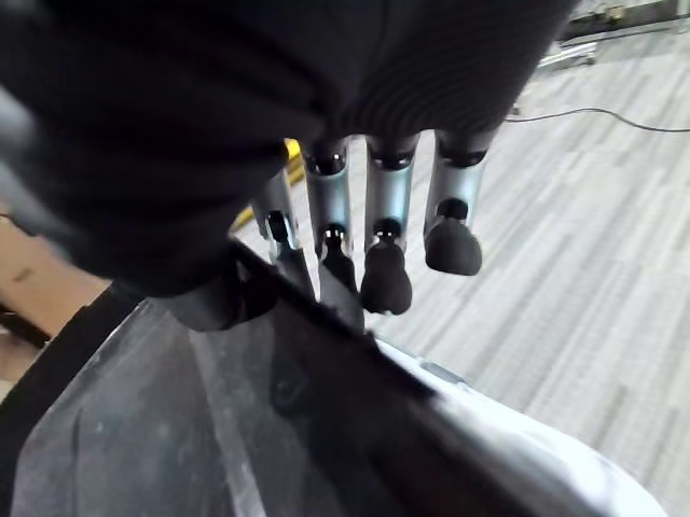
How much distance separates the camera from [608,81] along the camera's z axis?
113.5 cm

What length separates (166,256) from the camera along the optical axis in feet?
0.240

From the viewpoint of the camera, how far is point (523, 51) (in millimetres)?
66

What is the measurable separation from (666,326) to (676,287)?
0.099 m

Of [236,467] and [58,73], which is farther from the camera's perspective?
[236,467]

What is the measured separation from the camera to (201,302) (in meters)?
0.087

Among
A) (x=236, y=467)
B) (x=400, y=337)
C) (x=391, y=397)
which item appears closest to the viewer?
(x=391, y=397)

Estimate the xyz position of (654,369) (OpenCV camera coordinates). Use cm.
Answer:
(55.3, 16.2, 56.8)

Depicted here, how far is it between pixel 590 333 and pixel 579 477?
2.271 ft

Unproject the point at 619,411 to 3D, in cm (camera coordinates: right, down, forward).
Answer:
(47.8, 22.5, 55.2)

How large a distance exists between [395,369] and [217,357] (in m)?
0.067

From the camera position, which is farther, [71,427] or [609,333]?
[609,333]

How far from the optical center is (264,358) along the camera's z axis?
0.107 metres

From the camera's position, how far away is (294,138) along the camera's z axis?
0.244 feet

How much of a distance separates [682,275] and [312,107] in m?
0.909

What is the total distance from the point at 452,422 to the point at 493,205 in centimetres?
101.9

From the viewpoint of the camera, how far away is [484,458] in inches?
3.73

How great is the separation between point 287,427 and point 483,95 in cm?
10.3

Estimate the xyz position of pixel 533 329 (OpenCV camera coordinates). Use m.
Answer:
(0.427, 0.113, 0.707)

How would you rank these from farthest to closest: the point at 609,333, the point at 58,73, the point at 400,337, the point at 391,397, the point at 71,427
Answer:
the point at 400,337 → the point at 609,333 → the point at 71,427 → the point at 391,397 → the point at 58,73

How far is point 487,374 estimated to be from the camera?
0.682 metres

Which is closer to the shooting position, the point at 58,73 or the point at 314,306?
the point at 58,73

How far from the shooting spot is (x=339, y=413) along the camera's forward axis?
0.088m
